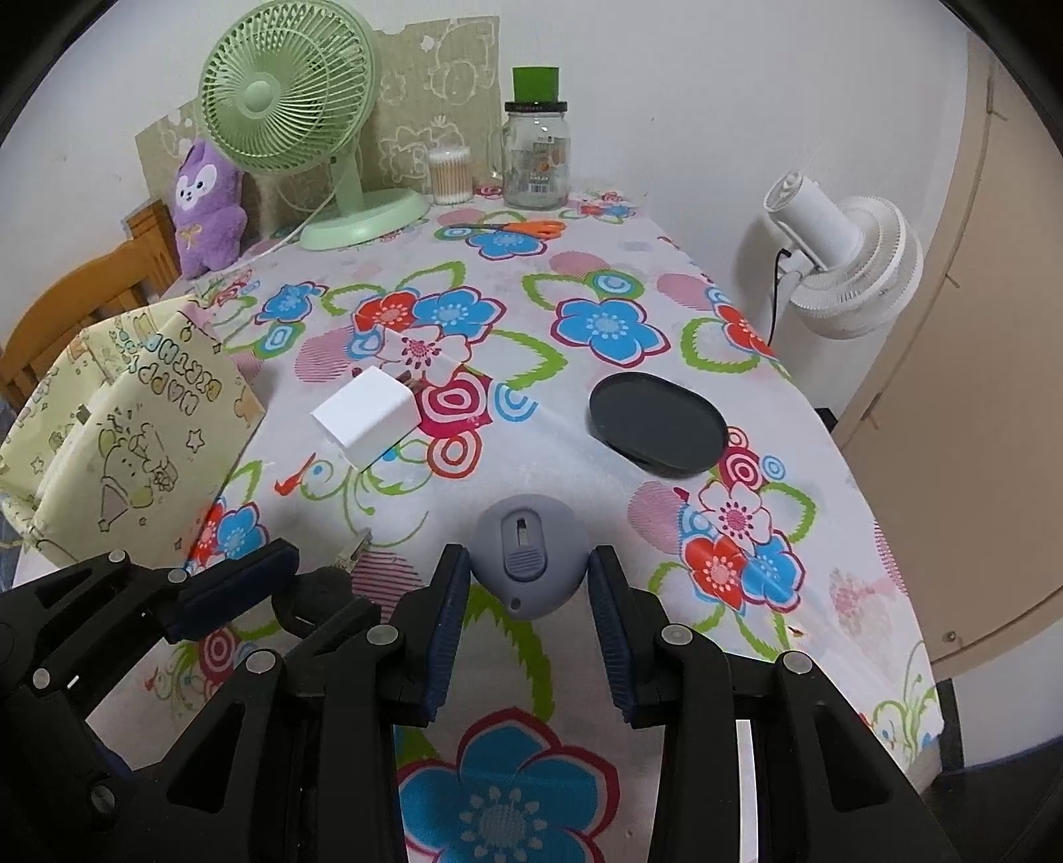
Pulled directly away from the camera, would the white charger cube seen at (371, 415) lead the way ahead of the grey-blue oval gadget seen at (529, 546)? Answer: yes
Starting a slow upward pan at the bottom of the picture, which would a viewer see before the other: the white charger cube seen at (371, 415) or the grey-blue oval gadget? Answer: the grey-blue oval gadget
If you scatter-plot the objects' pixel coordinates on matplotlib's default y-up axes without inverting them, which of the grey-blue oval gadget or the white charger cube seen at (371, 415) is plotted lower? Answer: the white charger cube
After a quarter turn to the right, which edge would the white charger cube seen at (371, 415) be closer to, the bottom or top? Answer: top
